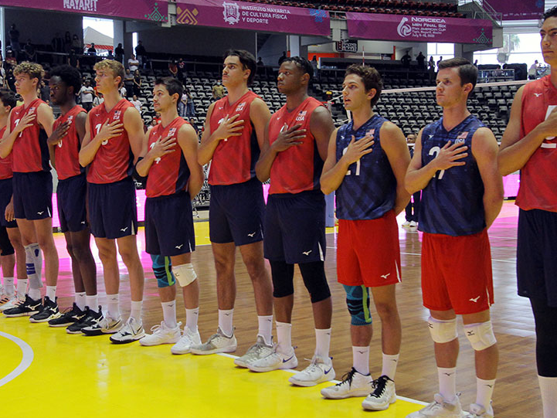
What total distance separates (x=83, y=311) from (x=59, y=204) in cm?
93

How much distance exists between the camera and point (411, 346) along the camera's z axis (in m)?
5.56

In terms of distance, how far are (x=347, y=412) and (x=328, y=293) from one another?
0.84m

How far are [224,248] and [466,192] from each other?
210 cm

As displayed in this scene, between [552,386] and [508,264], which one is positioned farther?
[508,264]

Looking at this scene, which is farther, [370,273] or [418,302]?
[418,302]

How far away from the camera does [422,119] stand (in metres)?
28.5

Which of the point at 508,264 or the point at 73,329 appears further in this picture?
the point at 508,264

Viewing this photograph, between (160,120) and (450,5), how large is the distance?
96.1 ft

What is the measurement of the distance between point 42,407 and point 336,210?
200 centimetres

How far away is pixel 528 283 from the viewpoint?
3432mm

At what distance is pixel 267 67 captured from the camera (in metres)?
29.7

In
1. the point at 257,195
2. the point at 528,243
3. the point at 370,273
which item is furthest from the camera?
the point at 257,195

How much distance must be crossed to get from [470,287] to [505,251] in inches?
312

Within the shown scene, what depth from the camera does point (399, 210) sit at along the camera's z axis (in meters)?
4.28

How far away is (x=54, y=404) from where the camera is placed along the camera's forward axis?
14.0 ft

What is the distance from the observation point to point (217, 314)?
6840mm

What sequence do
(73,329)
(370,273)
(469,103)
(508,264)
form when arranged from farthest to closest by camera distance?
(469,103), (508,264), (73,329), (370,273)

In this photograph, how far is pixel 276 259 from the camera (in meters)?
4.85

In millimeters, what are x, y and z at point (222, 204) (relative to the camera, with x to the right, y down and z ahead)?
(-378, -32, 5164)

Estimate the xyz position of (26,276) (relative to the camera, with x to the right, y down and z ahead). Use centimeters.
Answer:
(-241, 64, 719)

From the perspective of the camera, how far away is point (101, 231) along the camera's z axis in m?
5.89

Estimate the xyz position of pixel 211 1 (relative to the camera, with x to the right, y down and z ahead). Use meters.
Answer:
(-2.29, -7.04, 25.85)
